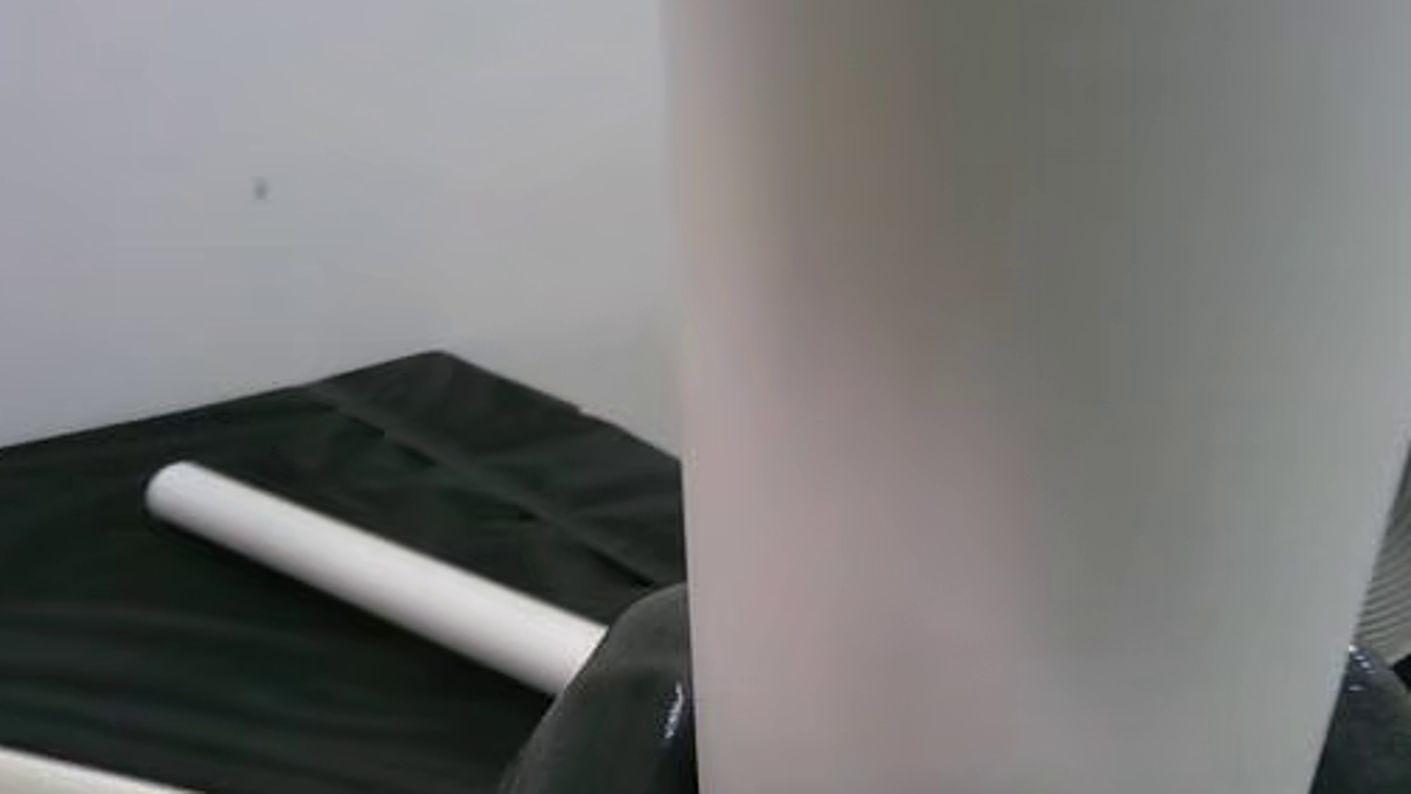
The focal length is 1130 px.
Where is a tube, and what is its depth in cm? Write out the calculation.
Position in the image: (413, 579)
Endpoints: (356, 604), (384, 540)
Size in the image = √((384 − 356)² + (604 − 540)²) = 70 px
True size ≈ 3.1 cm
Distance = focal length × true size ÷ size in the image = 1130 × 3.1 ÷ 70 = 50.0 cm
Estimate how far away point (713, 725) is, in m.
0.060
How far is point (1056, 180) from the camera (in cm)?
4.9
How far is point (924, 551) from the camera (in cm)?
5.2
